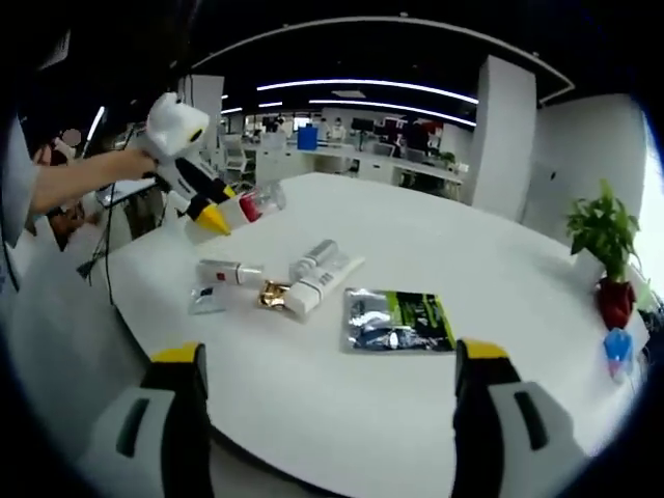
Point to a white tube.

<322, 285>

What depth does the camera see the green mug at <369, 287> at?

not in this picture

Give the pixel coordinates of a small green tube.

no small green tube in this image

